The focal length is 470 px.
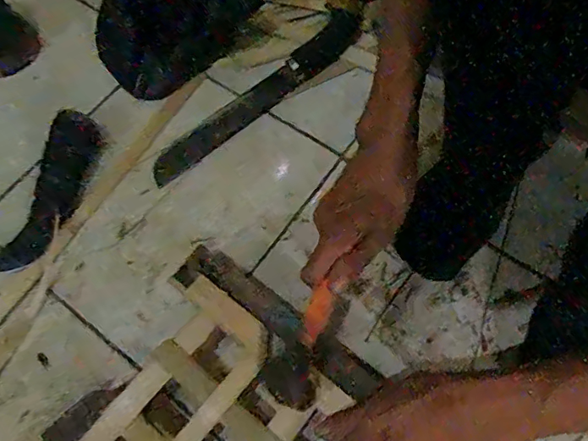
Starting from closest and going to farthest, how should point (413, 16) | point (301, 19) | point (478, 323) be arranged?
point (413, 16)
point (478, 323)
point (301, 19)

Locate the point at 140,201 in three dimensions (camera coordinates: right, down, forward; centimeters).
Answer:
(-16.7, -2.4, 55.8)

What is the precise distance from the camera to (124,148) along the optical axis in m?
0.579

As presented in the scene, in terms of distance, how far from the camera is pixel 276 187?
53.9 centimetres

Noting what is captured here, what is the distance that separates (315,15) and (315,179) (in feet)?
0.786

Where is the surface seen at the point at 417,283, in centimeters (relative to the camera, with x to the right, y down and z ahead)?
(12.7, 6.3, 47.4)

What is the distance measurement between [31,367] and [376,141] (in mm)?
404

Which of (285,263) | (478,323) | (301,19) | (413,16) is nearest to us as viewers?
(413,16)

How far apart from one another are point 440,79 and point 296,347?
282 mm

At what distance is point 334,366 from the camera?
426 mm

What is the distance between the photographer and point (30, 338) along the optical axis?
52.1 cm

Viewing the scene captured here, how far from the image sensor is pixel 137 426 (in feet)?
1.372

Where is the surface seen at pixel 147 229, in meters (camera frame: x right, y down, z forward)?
(-0.155, 0.008, 0.545)

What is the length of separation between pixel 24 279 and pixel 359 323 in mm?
354

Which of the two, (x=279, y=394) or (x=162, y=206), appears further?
(x=162, y=206)

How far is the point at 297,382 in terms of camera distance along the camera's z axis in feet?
1.376

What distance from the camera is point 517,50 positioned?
1.323 ft

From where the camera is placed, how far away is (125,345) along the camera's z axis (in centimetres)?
50.3

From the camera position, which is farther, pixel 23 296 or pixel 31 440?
pixel 23 296

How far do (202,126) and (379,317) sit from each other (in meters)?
0.304

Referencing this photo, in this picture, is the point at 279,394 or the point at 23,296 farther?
the point at 23,296

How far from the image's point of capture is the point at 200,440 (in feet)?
1.352

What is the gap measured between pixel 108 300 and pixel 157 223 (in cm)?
9.0
